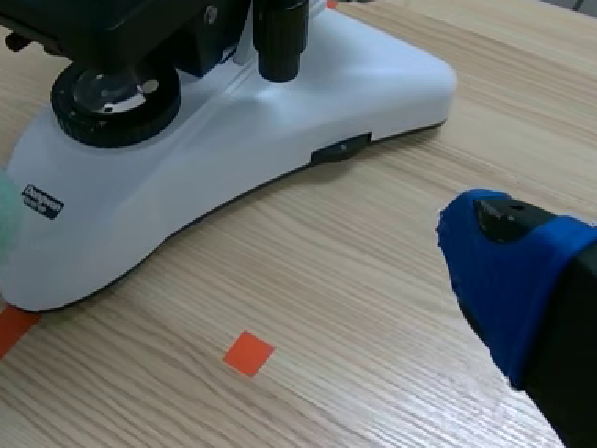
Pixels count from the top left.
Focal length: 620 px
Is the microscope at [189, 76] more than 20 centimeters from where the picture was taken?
yes

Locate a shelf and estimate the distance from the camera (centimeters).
I can't answer that: there isn't a shelf in the photo.

